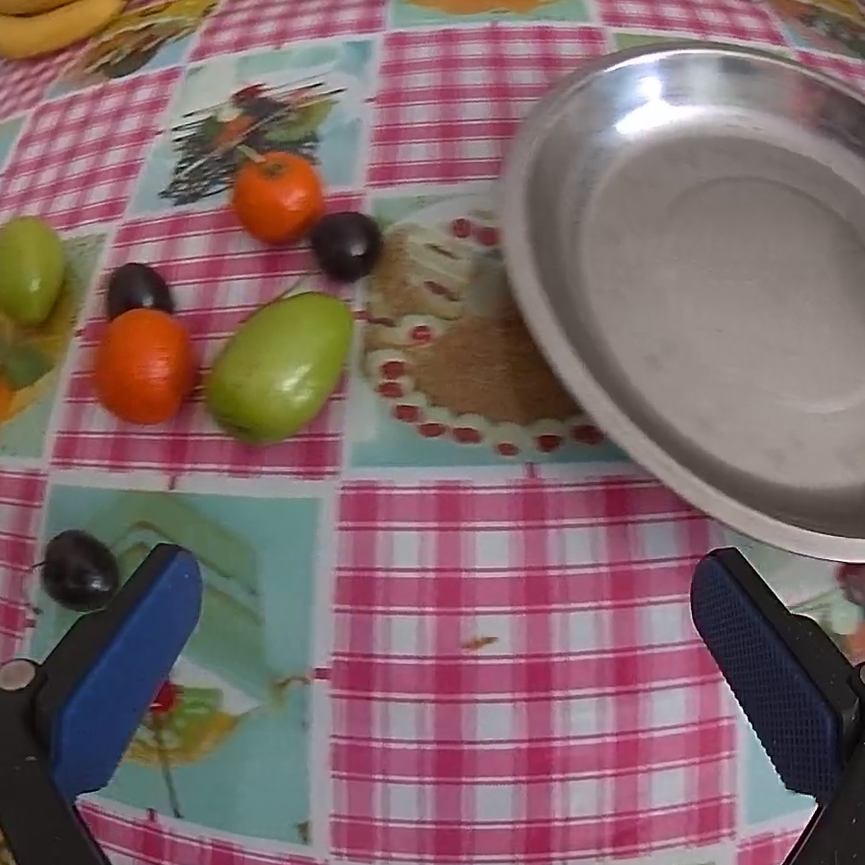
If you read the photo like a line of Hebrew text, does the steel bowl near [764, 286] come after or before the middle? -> before
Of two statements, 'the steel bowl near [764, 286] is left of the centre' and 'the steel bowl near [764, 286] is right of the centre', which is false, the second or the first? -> the first
